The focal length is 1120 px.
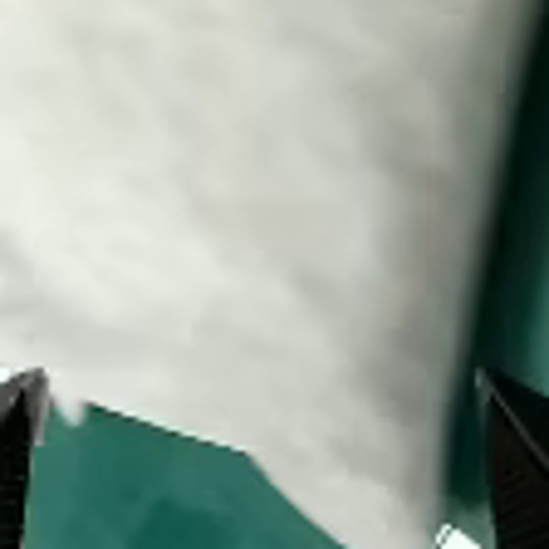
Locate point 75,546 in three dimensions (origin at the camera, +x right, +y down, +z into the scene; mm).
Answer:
(-67, 91, 376)

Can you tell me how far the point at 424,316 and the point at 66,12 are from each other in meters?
0.106

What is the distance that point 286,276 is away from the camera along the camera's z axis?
22.9cm

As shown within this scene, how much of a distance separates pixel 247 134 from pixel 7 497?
0.329 ft

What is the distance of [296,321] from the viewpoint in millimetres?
230

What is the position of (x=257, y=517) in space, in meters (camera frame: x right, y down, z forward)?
(-0.005, 0.065, 0.306)

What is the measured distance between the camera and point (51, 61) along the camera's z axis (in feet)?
0.849

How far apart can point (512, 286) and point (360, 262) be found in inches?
1.34

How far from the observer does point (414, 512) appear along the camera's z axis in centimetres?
23.6

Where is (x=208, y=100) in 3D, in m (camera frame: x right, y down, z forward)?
(-0.014, -0.036, 0.230)

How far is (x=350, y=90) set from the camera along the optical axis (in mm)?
206

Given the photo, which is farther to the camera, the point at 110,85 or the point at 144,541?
the point at 144,541

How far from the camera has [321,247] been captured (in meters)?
0.221

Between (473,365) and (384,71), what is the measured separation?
71 mm

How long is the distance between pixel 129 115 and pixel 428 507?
4.15 inches

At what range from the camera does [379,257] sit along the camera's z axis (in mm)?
214

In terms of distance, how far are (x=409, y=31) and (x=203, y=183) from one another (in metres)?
0.060

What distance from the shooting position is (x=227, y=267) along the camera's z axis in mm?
238

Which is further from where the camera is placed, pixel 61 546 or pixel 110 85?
pixel 61 546

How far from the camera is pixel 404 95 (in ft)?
0.662
